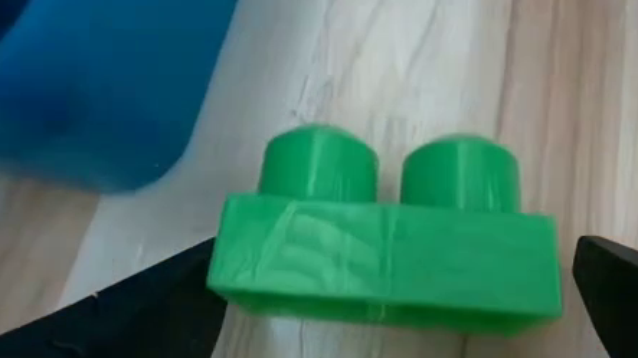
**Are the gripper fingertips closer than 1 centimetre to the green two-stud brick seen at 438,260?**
no

